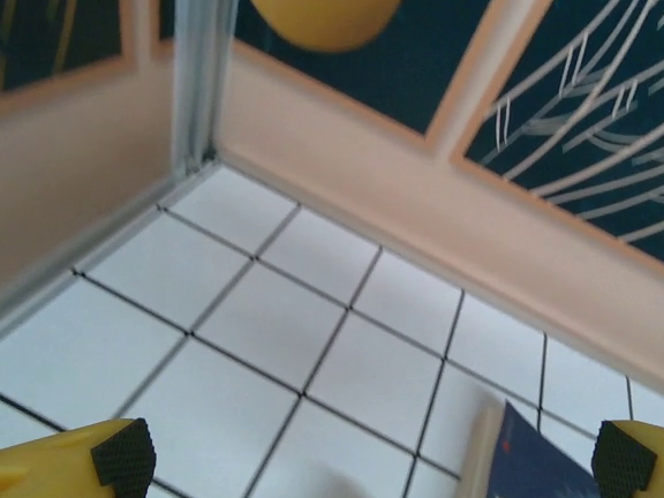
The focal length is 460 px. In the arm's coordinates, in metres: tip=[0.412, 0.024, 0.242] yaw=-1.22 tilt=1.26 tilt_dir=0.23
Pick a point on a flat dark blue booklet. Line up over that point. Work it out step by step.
Flat dark blue booklet: at (534, 493)
Spot straight below the gripper: below the picture
Gap right in the picture ≈ 0.203 m
Gap up in the picture ≈ 0.078 m
Picture right, in the arm's axes = (cos(yaw), sin(yaw)) = (cos(-1.22), sin(-1.22)) = (0.344, -0.939)
Picture up, in the arm's axes = (-sin(yaw), cos(yaw)) = (0.939, 0.344)
Move = gap right * picture right + gap up * picture up = 0.203 * (0.344, -0.939) + 0.078 * (0.939, 0.344) = (0.143, -0.164) m
New position = tip + move = (0.412, 0.024) + (0.143, -0.164) = (0.555, -0.140) m
Distance to move = sqrt(0.143^2 + (-0.164)^2) = 0.218 m
Lined up already (within 0.02 m)? 0.218 >= 0.02, so no
